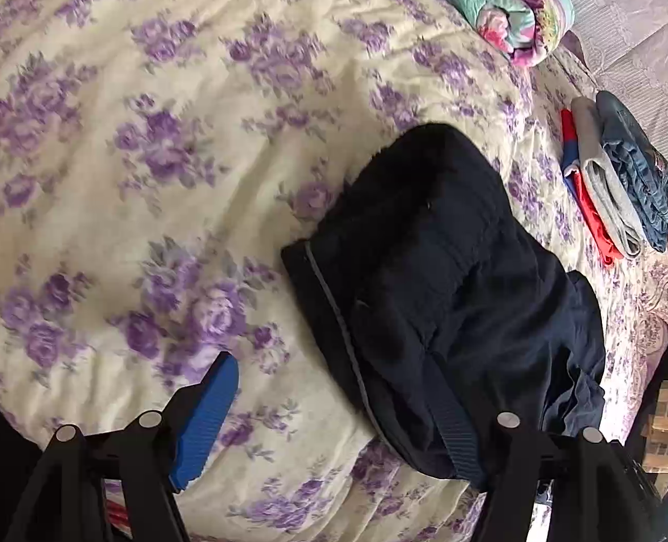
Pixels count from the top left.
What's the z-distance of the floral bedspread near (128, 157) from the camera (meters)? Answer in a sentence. Seen from the camera, the floral bedspread near (128, 157) lies at a depth of 0.116 m.
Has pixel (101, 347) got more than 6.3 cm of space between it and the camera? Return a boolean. true
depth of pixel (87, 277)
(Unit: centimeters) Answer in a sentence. The camera is separated from pixel (87, 277) by 10.3 cm.
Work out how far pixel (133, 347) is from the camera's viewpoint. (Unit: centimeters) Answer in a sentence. From the lens, pixel (133, 347) is about 11.0 cm away.
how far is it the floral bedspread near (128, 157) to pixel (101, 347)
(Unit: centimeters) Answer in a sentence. The distance from the floral bedspread near (128, 157) to pixel (101, 347) is 8.6 cm.
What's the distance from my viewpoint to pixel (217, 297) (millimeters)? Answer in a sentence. Pixel (217, 297) is at a depth of 131 mm.
